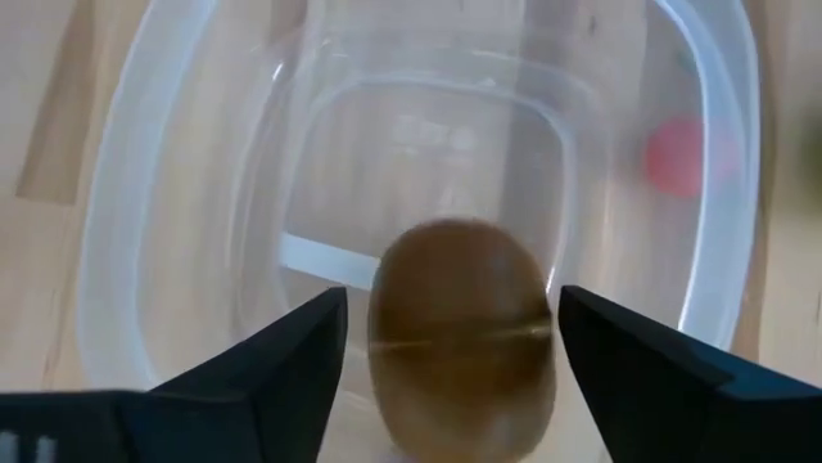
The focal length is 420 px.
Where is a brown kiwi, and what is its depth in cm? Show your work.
Position in the image: (460, 355)
Endpoints: (369, 340), (550, 340)
Size in pixels = 550 - 369 = 181 px
Physical size: about 4.8 cm
Distance = focal length * physical size / size in pixels = 420 * 4.8 / 181 = 11.1 cm
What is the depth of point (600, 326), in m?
0.085
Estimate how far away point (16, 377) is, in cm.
17.8
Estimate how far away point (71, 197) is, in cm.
17.9
